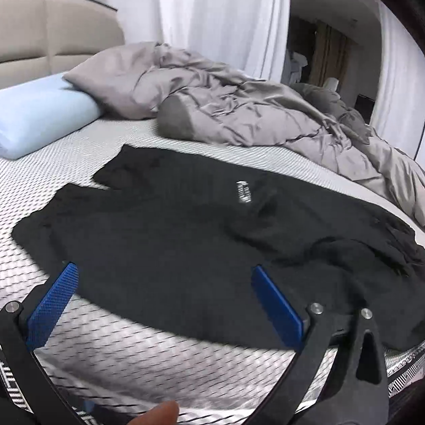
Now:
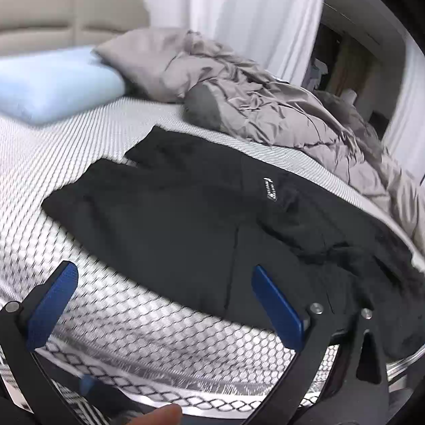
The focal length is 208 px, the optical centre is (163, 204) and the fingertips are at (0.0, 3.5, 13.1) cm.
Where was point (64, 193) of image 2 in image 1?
[28, 222]
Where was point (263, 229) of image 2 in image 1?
[232, 237]
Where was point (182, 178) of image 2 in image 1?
[147, 194]
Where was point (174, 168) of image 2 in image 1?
[139, 185]
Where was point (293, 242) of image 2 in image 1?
[268, 246]
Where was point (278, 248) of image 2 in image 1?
[252, 254]
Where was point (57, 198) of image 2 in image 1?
[24, 226]
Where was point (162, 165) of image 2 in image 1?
[127, 183]
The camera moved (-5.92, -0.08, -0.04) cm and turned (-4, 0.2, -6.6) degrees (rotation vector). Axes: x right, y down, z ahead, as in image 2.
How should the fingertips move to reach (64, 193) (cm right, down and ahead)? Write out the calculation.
Same point in image 1: (28, 222)
Lens distortion: too large to triangulate
Estimated depth ≈ 25.9 cm
Right of the camera ≈ -13.3 cm
Down from the camera ≈ -1.5 cm
Offset = (right, down, depth) - fingertips = (-13.3, -1.5, 25.9) - (0.0, 3.5, 13.1) = (-13.3, -5.0, 12.8) cm
Would the fingertips close on that exact spot? no
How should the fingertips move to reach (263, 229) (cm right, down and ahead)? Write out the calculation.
Same point in image 1: (232, 237)
Lens distortion: too large to triangulate
Estimated depth ≈ 29.8 cm
Right of the camera ≈ 15.8 cm
Down from the camera ≈ 3.9 cm
Offset = (right, down, depth) - fingertips = (15.8, 3.9, 29.8) - (0.0, 3.5, 13.1) = (15.8, 0.4, 16.7) cm
Would the fingertips close on that exact spot? no
